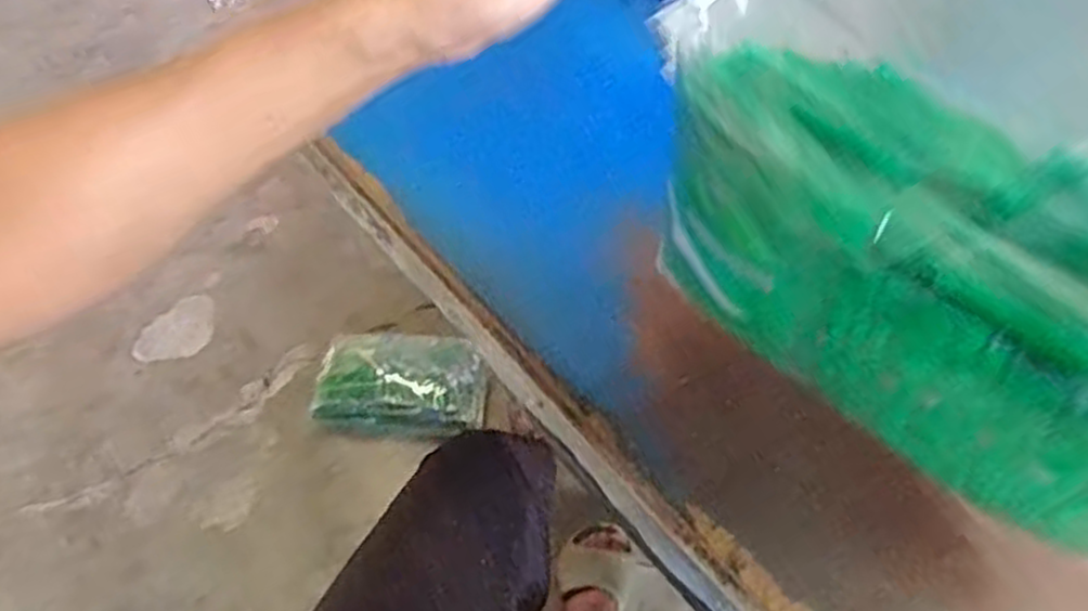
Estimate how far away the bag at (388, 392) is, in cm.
134.8
